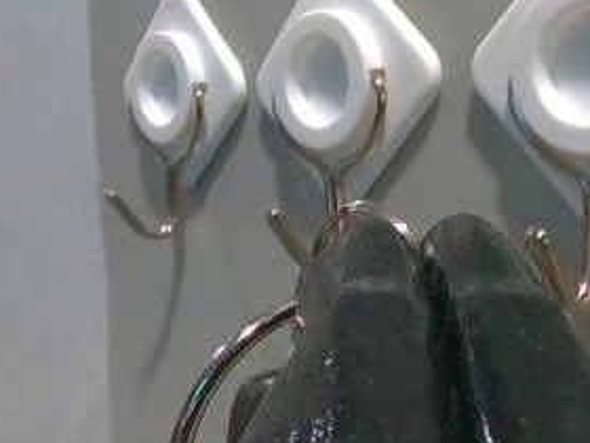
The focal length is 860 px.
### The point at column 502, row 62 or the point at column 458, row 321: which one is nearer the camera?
the point at column 458, row 321

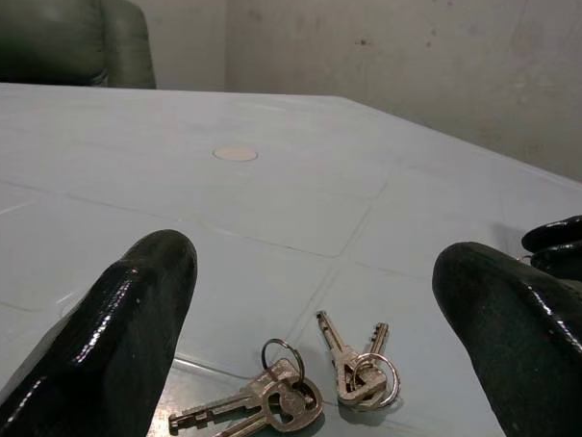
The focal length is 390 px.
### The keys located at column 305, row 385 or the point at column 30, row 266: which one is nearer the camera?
the keys located at column 305, row 385

